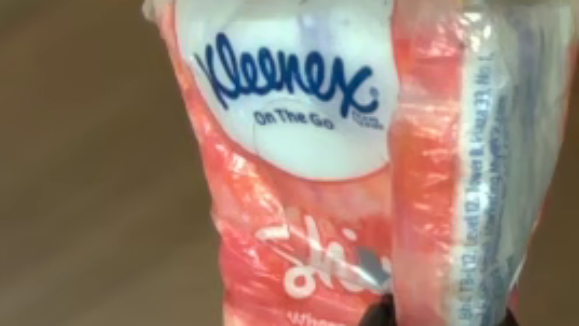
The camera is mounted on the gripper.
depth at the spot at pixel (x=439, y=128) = 6.9 centimeters
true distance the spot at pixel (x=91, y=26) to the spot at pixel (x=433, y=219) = 27.7 centimeters
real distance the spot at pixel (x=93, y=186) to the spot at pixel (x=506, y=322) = 24.6 centimeters
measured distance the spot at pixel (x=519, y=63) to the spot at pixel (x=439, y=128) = 1.0 centimeters
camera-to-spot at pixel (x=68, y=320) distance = 29.7 centimeters
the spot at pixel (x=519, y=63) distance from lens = 6.7 centimeters
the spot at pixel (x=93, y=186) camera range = 30.7 centimeters
